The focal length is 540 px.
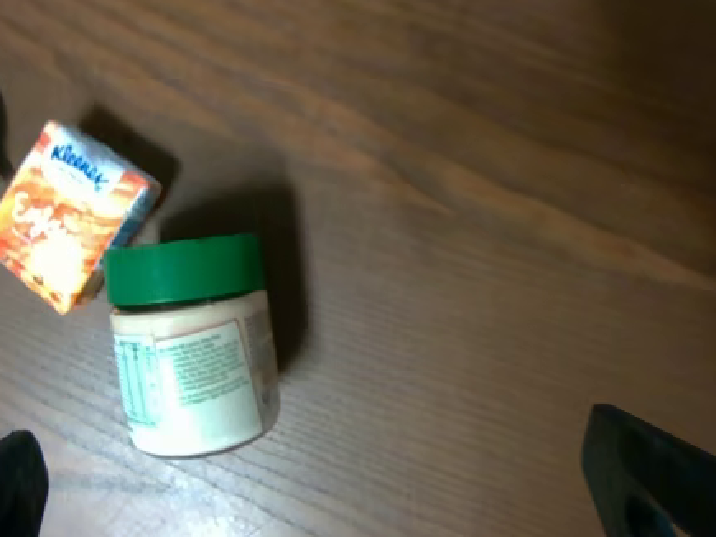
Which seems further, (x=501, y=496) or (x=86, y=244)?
(x=501, y=496)

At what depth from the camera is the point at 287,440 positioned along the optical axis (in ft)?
0.876

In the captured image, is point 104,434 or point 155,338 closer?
point 155,338

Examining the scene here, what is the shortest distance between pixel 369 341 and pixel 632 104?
166 mm

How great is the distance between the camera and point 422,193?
10.25 inches

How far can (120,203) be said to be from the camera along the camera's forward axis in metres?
0.228

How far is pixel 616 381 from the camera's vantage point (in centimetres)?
27.3

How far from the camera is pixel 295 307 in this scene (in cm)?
26.2

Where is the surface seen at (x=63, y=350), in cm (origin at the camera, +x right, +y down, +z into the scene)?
(-15.1, 4.2, 25.8)

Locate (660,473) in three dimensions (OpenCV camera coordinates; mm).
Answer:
(42, 29, 79)

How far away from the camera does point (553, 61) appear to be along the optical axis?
25.9cm

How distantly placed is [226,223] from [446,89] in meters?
0.123

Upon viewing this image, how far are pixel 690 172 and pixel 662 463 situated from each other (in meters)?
0.229

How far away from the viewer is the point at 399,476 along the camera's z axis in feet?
0.889

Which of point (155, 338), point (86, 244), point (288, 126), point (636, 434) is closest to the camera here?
point (636, 434)

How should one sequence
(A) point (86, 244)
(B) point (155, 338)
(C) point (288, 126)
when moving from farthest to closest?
1. (C) point (288, 126)
2. (A) point (86, 244)
3. (B) point (155, 338)

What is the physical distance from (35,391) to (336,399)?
6.14 inches

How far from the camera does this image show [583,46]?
25.9 centimetres

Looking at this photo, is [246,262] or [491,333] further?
[491,333]

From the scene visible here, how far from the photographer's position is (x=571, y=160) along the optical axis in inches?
10.35

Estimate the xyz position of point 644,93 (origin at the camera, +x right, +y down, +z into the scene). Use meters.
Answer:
(0.132, -0.081, 0.262)

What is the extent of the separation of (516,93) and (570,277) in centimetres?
9.1

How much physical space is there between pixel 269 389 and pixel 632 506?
15.1 cm
